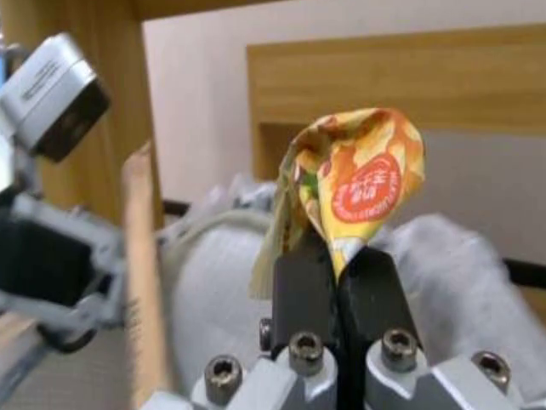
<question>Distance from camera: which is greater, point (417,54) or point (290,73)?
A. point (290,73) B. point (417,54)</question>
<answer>A</answer>
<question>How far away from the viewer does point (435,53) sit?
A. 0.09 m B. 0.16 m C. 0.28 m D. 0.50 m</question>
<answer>D</answer>
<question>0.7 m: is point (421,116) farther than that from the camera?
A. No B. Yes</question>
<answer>A</answer>
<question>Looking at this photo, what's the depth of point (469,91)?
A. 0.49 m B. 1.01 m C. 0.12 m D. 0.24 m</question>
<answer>A</answer>
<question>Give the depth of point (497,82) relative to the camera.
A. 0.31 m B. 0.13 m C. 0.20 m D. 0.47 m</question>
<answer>D</answer>
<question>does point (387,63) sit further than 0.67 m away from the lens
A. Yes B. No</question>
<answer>B</answer>
